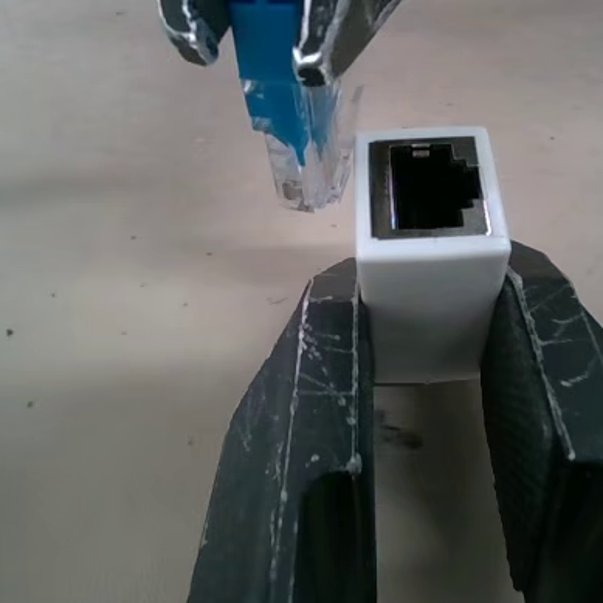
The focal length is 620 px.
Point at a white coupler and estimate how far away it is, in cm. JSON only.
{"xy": [433, 236], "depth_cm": 7.4}
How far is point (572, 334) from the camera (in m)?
0.07
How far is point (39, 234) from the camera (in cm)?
10.7
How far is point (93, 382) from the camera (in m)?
0.09
